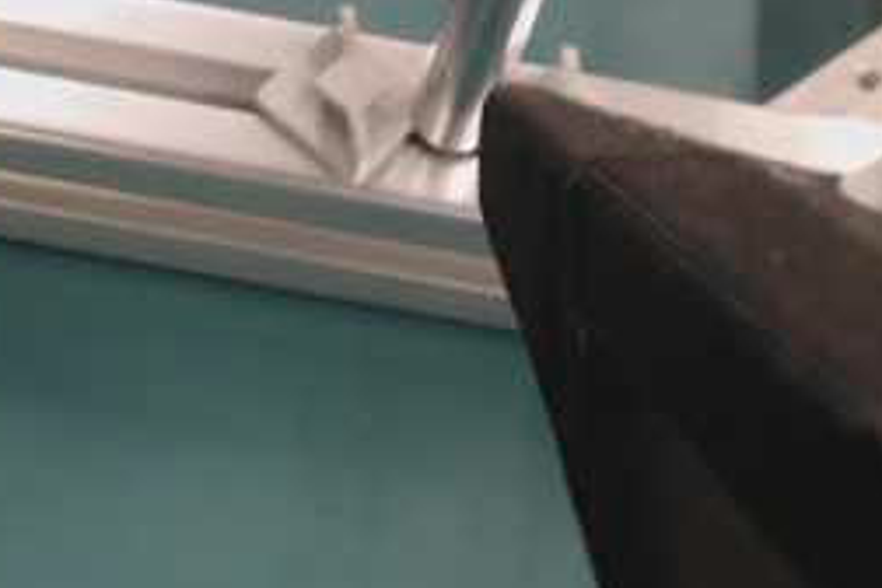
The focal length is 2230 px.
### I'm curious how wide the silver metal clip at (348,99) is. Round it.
2 centimeters

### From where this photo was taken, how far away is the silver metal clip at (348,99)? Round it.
33 centimeters

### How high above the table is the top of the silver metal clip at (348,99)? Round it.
4 centimeters

